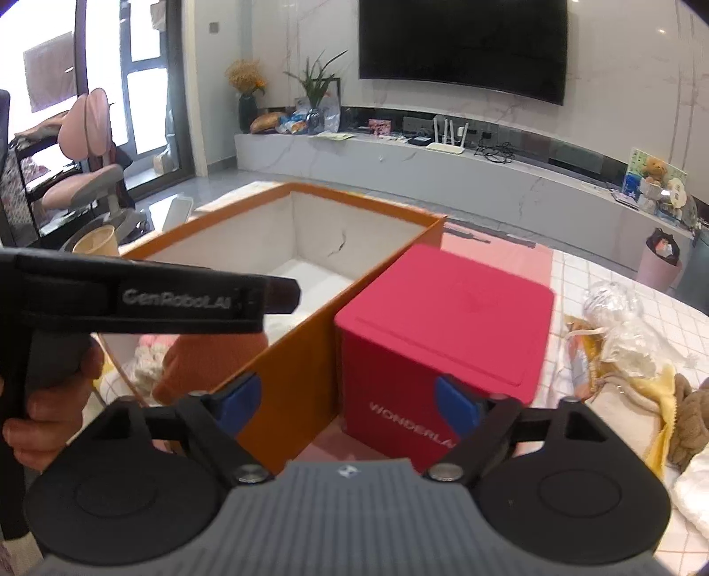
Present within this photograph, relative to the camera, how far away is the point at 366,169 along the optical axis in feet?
6.195

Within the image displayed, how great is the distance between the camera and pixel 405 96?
1.735m

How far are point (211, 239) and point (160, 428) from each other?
0.309 metres

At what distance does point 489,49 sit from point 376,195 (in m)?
1.084

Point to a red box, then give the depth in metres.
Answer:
(448, 328), 0.179 metres

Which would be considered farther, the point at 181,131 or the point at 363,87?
the point at 181,131

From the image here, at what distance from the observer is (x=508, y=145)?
1588 millimetres

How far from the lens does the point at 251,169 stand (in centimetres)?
239.3

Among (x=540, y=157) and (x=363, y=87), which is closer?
(x=540, y=157)

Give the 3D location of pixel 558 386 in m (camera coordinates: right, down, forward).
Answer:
(0.220, 0.094, 0.295)

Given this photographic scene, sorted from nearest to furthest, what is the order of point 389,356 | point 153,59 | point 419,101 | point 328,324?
1. point 389,356
2. point 328,324
3. point 419,101
4. point 153,59

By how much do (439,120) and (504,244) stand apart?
59.00 inches

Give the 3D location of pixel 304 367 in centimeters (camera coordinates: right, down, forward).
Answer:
(-2.9, 4.4, 20.5)

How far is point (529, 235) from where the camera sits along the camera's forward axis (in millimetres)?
1518

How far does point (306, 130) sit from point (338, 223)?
195.8cm

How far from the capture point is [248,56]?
211.8 centimetres

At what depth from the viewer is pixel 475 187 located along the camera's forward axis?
1.588 m

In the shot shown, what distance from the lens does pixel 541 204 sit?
4.689 feet
